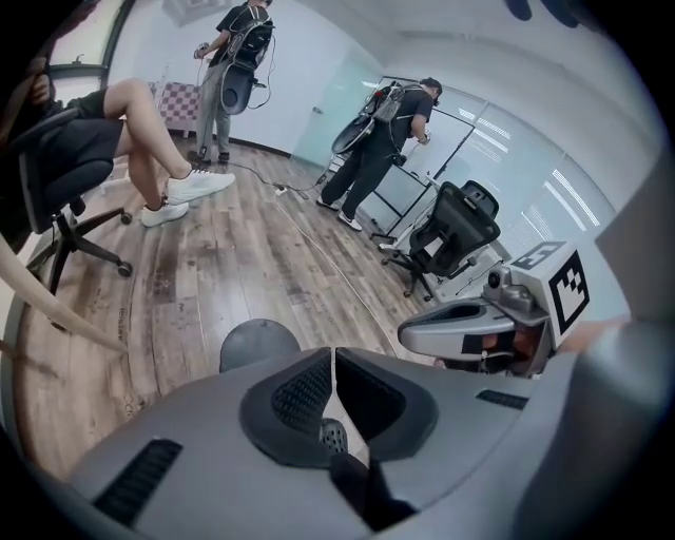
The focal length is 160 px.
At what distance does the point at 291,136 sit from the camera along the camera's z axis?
2.206m

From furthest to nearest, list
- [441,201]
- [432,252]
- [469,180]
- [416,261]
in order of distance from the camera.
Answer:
[416,261] > [432,252] > [441,201] > [469,180]

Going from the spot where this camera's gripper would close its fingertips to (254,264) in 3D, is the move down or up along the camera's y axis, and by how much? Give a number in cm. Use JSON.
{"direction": "up", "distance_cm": 9.3}

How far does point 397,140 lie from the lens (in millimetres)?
1096

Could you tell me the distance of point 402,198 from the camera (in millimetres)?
1738

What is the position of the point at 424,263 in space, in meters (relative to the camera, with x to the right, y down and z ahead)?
(0.760, -0.071, 1.209)

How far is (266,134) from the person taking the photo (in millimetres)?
2009

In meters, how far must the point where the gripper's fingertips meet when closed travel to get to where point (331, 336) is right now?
0.686

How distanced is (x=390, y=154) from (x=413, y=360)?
1.631 meters

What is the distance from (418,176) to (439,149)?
392mm

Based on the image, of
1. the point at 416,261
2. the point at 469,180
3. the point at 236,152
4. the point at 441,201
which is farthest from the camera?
the point at 236,152

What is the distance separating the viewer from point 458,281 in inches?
51.86

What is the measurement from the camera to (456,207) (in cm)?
85.8

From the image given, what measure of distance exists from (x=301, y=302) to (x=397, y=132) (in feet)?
5.076

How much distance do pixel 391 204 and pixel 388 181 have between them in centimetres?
31.6

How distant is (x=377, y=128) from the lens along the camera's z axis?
1.084 meters

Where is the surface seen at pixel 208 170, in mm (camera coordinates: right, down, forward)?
(-1178, -966, 1132)

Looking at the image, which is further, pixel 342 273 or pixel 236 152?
pixel 236 152

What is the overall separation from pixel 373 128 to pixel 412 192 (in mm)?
847

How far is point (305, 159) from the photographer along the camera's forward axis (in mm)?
2644

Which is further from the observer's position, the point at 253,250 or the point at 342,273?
the point at 342,273

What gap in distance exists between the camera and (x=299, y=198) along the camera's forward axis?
1.566 meters

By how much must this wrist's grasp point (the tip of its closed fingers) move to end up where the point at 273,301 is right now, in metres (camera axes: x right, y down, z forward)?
(-0.283, 0.084, 0.604)

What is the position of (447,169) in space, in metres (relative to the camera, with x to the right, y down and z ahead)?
(1.313, -1.171, 1.398)

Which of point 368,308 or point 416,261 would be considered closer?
point 368,308

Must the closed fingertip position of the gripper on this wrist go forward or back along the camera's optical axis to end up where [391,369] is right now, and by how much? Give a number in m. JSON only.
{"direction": "back", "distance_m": 0.041}

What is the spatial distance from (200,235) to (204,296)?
38.9cm
